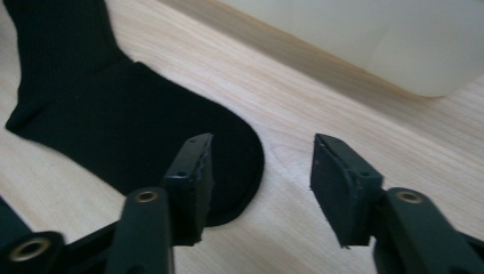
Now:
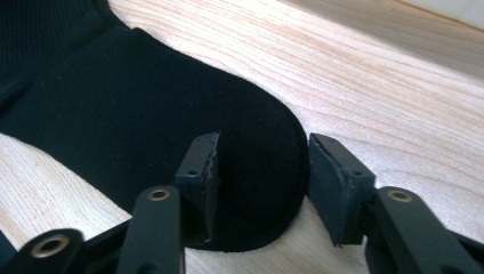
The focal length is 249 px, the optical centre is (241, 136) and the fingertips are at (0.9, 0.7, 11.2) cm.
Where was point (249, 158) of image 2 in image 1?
[221, 160]
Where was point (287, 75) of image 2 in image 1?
[250, 102]
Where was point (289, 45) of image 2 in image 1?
[253, 80]
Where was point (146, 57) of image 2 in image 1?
[146, 84]
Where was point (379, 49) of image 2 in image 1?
[314, 86]
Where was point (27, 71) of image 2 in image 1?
[47, 90]
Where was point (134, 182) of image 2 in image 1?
[135, 176]
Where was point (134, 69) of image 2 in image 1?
[136, 92]
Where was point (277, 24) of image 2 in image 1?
[245, 64]
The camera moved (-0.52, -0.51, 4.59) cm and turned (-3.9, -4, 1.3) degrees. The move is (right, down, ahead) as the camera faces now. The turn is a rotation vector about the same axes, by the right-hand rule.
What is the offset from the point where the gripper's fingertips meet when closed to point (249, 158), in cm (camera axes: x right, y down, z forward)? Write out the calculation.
Match in image 1: (221, 160)
Lens distortion: small
Corrected for the turn = (221, 160) rotated by (3.9, 4, -1.3) degrees = (239, 143)
Parallax in y = 143 − 158 = -15 px
Pixels from centre = 143 − 136 = 7 px
Depth = (focal length × move down − pixels from centre × move ahead) ÷ parallax = (249 × (-0.51) − 7 × 4.59) ÷ (-15) = (-126.99 − 32.13) ÷ (-15) = -159.12 ÷ (-15) = 10.6 cm
Right of the camera = (x − centre x) × depth ÷ focal length = (249 − 241) × 10.6 ÷ 249 = 0.3 cm
Down from the camera = (y − centre y) × depth ÷ focal length = (158 − 136) × 10.6 ÷ 249 = 0.9 cm
Offset = (right, down, depth) − fingertips = (0.3, 0.9, 10.6) − (0.9, 0.7, 11.2) = (-0.6, 0.2, -0.6) cm
Between the fingers? yes
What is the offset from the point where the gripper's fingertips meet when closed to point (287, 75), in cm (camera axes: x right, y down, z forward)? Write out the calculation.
Match in image 1: (250, 102)
Lens distortion: small
Corrected for the turn = (250, 102) rotated by (3.9, 4, -1.3) degrees = (267, 84)
Parallax in x = 267 − 287 = -20 px
Pixels from centre = 267 − 241 = 26 px
Depth = (focal length × move right − pixels from centre × move ahead) ÷ parallax = (249 × (-0.52) − 26 × 4.59) ÷ (-20) = (-129.48 − 119.34) ÷ (-20) = -248.82 ÷ (-20) = 12.4 cm
Right of the camera = (x − centre x) × depth ÷ focal length = (287 − 241) × 12.4 ÷ 249 = 2.3 cm
Down from the camera = (y − centre y) × depth ÷ focal length = (75 − 136) × 12.4 ÷ 249 = -3.0 cm
Offset = (right, down, depth) − fingertips = (2.3, -3.0, 12.4) − (0.9, 0.7, 11.2) = (1.4, -3.7, 1.2) cm
Between the fingers? no
